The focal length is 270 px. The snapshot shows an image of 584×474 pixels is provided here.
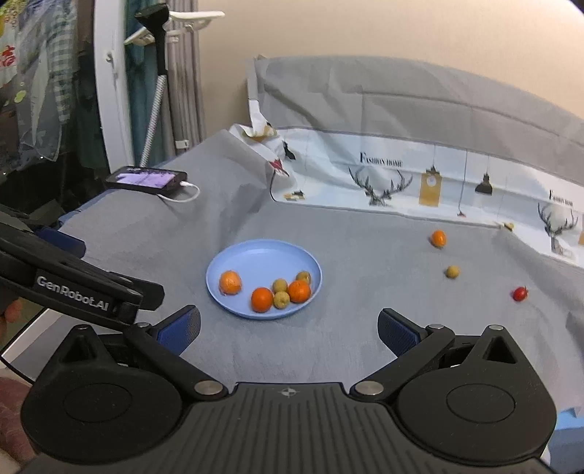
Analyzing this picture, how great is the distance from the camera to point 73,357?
0.204 feet

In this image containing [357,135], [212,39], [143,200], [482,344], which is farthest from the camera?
[212,39]

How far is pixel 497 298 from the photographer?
0.43m

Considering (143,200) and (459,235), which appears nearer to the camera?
(143,200)

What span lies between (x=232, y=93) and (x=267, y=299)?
95.4 centimetres

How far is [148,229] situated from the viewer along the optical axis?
39.3 cm

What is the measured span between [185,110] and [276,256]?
82.6 centimetres

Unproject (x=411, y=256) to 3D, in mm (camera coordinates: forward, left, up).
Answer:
(547, -259, -26)

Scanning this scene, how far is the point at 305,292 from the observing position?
0.43 meters

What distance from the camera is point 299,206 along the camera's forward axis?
2.386 feet

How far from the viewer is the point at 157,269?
15.29 inches

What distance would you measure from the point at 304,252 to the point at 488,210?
1.936 feet

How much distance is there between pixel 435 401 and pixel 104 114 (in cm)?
131.1

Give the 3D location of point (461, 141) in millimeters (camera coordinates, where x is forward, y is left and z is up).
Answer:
(614, -475, 287)

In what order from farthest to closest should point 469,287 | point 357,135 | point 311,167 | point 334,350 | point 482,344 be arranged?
point 311,167, point 357,135, point 469,287, point 334,350, point 482,344

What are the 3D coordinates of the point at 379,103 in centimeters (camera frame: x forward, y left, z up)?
(66.9, -25.1, 40.1)

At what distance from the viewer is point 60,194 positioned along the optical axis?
3.615 feet

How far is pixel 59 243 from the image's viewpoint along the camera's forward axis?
0.558 feet

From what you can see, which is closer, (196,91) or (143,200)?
(143,200)

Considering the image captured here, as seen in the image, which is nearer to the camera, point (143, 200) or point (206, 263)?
point (143, 200)

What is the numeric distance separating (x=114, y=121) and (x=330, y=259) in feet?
3.52

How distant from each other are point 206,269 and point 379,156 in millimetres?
560

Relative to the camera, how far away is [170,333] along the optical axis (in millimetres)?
98
